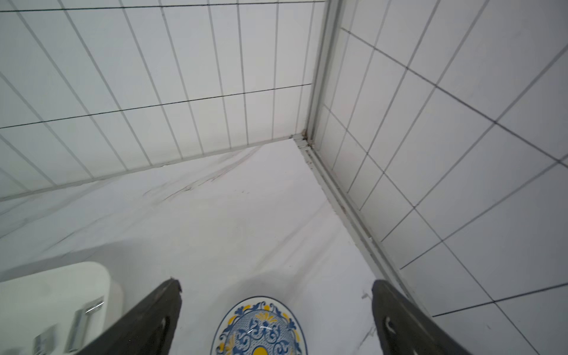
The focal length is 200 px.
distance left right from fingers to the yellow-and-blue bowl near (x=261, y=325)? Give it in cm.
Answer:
2.3 centimetres to the left
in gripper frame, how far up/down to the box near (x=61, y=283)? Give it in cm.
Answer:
19.0 centimetres down
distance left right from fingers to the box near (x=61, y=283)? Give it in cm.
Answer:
34.1 centimetres to the left
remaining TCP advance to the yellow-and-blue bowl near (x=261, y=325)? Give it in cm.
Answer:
10.2 centimetres
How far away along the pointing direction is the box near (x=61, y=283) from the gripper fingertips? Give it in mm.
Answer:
145 millimetres
